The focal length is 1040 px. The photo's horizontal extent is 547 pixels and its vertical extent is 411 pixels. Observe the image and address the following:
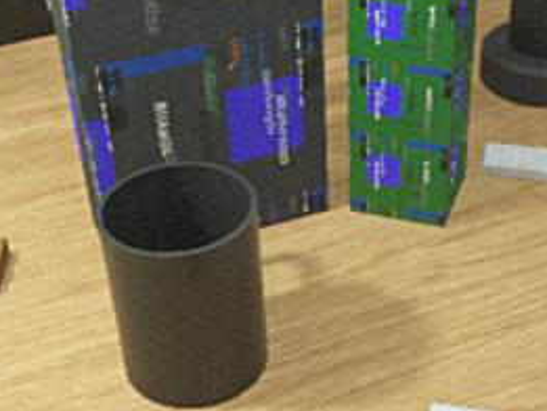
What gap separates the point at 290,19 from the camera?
64.5 centimetres

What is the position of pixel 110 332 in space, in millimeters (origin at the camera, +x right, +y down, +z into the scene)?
(-102, 79, 649)

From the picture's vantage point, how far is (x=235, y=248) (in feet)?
1.778

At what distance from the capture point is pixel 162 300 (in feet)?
1.788

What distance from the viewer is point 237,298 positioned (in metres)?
0.560

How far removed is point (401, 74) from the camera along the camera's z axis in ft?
2.165

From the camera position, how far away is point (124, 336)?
0.582 metres

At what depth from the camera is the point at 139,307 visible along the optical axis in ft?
1.818

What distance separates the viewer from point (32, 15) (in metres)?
0.979

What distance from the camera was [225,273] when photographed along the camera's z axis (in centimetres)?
54.5
